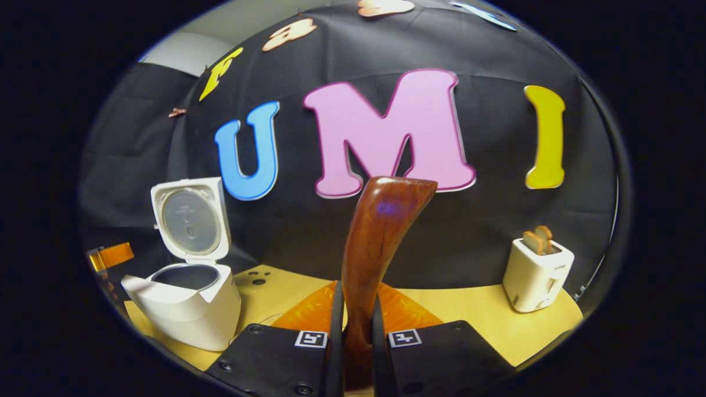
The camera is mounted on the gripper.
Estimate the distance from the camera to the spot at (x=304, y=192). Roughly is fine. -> 47 cm
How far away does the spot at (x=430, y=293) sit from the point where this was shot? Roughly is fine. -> 45 cm
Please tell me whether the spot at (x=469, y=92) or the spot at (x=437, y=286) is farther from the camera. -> the spot at (x=437, y=286)
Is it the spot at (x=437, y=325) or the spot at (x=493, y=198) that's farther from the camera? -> the spot at (x=493, y=198)
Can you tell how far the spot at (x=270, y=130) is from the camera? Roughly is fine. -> 45 cm
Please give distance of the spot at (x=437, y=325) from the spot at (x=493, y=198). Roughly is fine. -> 40 cm
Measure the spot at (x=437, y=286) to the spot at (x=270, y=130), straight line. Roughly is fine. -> 70 cm
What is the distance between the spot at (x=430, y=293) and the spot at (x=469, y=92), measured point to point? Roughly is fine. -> 60 cm
